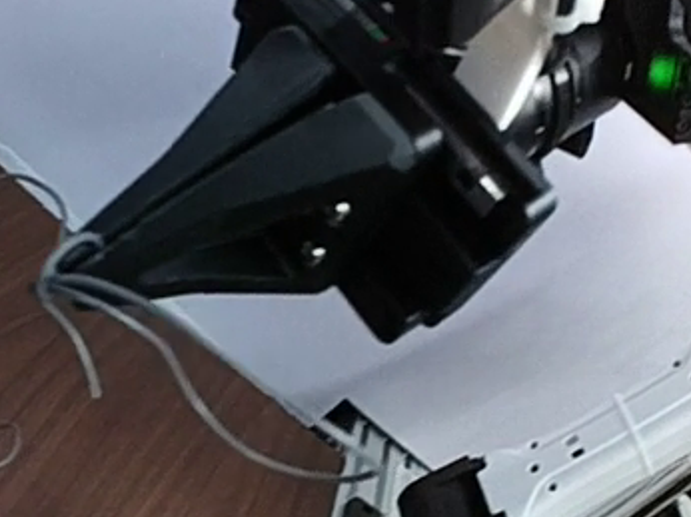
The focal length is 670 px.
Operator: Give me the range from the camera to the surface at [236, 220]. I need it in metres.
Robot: 0.14 metres
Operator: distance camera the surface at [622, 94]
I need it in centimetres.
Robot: 23 centimetres
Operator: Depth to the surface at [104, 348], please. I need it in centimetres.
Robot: 50 centimetres
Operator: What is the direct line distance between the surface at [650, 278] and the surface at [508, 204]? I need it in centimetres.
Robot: 49 centimetres
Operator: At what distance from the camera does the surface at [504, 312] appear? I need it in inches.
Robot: 24 inches
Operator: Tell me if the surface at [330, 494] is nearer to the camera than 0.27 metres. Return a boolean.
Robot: False
